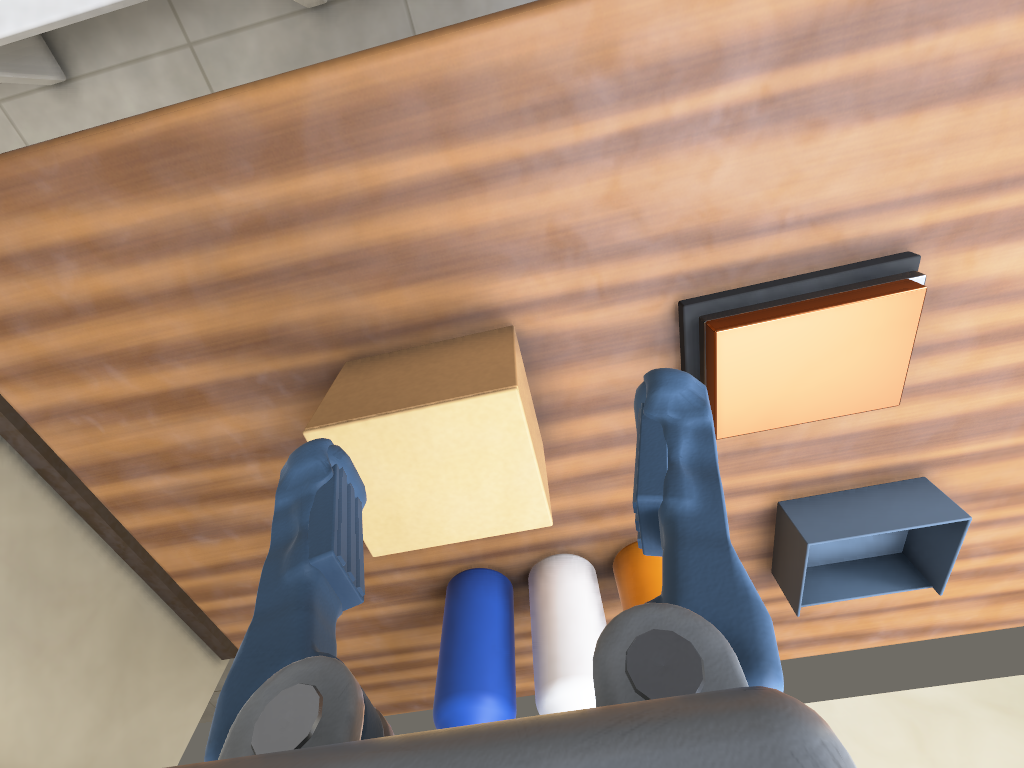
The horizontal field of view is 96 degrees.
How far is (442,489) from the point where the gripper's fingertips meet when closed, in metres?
0.233

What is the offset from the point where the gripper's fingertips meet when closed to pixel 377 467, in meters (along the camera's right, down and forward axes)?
(-0.091, 0.045, 0.208)

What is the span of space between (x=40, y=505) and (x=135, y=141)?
1.677 m

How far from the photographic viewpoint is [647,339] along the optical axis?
399 millimetres

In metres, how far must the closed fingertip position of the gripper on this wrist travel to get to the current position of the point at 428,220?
0.267

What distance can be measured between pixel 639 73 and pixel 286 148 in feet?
0.792

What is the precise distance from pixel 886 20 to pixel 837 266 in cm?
15.7

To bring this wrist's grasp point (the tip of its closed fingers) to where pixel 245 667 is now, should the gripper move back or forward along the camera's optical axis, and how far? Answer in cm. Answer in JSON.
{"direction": "back", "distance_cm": 5.0}

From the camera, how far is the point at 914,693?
7.535 ft

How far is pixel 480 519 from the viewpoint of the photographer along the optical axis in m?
0.358

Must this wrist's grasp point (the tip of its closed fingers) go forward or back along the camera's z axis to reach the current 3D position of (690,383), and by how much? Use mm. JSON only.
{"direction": "back", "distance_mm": 19}

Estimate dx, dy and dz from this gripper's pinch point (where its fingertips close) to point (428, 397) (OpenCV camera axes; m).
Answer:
(-0.052, -0.005, 0.194)

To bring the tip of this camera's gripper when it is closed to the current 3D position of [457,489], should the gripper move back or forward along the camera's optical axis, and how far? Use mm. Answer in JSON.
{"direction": "forward", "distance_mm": 220}

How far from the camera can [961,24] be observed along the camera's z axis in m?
0.292

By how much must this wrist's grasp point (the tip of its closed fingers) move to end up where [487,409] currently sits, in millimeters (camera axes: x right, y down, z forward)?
(-11, 3, 185)

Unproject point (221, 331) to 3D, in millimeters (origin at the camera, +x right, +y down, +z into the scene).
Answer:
(-242, -44, 387)

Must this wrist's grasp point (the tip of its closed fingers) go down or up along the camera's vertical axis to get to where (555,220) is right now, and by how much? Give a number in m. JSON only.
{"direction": "up", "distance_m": 0.136}

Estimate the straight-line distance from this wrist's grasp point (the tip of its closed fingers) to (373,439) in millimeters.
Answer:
216

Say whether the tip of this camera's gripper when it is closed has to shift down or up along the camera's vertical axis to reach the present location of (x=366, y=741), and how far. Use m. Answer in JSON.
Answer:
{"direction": "down", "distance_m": 0.022}

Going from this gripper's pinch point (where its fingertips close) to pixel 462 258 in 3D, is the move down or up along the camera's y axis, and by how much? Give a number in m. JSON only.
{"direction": "up", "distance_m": 0.111}
